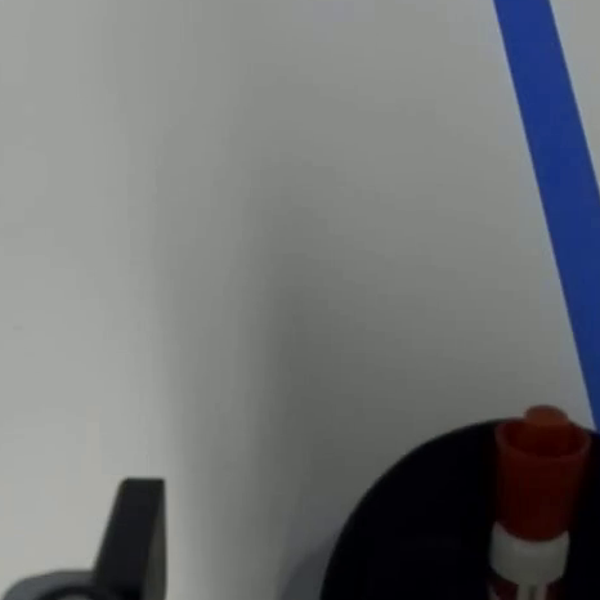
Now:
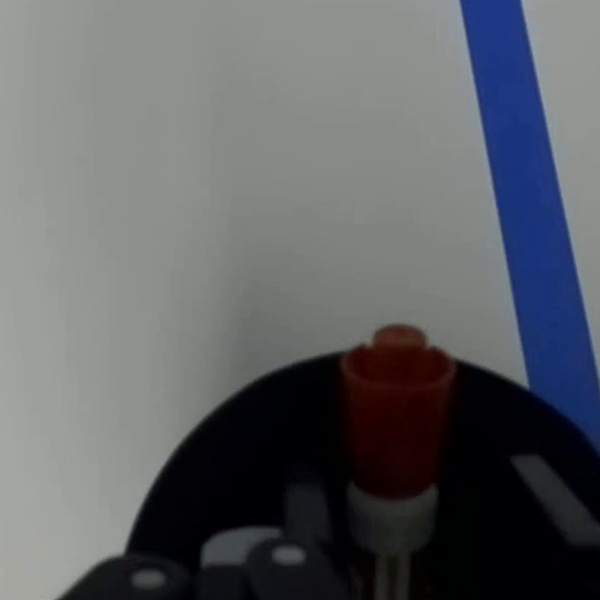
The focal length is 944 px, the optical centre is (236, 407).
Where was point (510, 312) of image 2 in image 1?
[562, 312]
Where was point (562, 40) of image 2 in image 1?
[593, 42]
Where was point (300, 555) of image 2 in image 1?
on the gripper
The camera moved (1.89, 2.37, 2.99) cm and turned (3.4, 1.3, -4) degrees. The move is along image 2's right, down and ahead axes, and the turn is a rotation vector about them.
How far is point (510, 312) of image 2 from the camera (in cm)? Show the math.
Match in image 1: (562, 312)
Lens distortion: small
Corrected for the turn = (562, 312) rotated by (-3.4, -1.3, 4) degrees = (541, 391)
Shift in y = 391 − 312 = 79 px
Pixels from centre = 391 − 407 = -16 px
Depth = (focal length × move down − pixels from centre × move ahead) ÷ shift = (944 × 2.37 − (-16) × 2.99) ÷ 79 = (2237.28 − (-47.84)) ÷ 79 = 2285.12 ÷ 79 = 28.9 cm
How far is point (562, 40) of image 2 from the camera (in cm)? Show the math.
Match in image 1: (593, 42)
Lens distortion: small
Corrected for the turn = (593, 42) rotated by (-3.4, -1.3, 4) degrees = (584, 132)
Shift in y = 132 − 40 = 92 px
Pixels from centre = 132 − 407 = -275 px
Depth = (focal length × move down − pixels from centre × move ahead) ÷ shift = (944 × 2.37 − (-275) × 2.99) ÷ 92 = (2237.28 − (-822.25)) ÷ 92 = 3059.53 ÷ 92 = 33.3 cm
